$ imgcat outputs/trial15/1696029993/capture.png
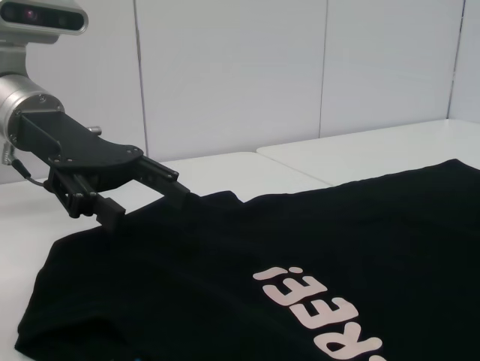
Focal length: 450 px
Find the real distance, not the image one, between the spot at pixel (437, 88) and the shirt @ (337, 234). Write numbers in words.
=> Seventy-seven centimetres
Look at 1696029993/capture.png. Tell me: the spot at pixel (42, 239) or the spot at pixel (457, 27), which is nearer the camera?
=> The spot at pixel (42, 239)
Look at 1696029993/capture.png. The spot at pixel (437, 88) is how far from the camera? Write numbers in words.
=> One hundred fourteen centimetres
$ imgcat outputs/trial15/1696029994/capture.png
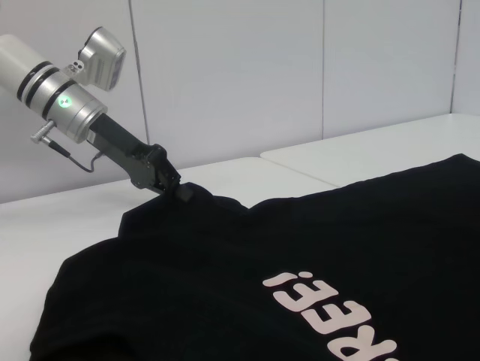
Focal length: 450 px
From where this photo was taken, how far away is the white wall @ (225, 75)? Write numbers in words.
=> Eighty-six centimetres
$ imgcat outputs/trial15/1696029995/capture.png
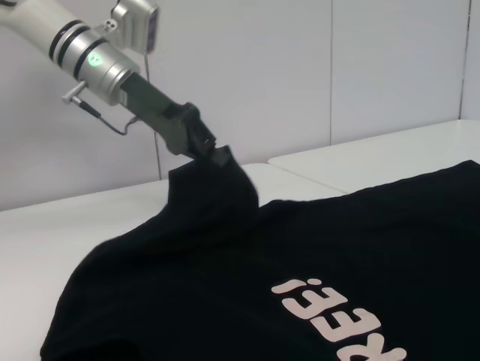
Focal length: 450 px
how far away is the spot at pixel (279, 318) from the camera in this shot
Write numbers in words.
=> Thirty-nine centimetres
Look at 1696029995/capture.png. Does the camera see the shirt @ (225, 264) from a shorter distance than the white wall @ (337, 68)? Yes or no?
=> Yes
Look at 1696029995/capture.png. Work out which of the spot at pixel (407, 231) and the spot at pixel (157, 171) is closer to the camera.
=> The spot at pixel (407, 231)
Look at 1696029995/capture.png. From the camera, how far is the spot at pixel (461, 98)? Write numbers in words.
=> One hundred sixteen centimetres
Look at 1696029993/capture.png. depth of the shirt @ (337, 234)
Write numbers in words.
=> Fifty-three centimetres
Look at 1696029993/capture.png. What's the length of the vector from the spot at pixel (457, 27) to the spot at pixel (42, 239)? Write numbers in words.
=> One hundred five centimetres
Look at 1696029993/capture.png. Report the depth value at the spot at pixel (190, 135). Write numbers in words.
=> Eighty-seven centimetres
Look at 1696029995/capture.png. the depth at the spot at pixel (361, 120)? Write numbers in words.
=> One hundred four centimetres
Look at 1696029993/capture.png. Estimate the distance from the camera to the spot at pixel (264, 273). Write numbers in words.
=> Forty-five centimetres
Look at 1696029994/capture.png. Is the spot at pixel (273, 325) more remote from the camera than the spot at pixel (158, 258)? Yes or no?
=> No
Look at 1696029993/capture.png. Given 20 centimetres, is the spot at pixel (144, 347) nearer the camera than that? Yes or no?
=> No
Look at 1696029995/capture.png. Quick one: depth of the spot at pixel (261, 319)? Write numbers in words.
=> Thirty-nine centimetres
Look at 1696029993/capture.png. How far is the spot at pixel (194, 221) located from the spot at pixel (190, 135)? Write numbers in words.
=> Thirty-five centimetres
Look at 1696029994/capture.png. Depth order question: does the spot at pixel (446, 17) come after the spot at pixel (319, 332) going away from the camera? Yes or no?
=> Yes
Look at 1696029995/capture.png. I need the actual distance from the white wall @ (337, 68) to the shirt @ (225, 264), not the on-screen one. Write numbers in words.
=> Sixty-two centimetres
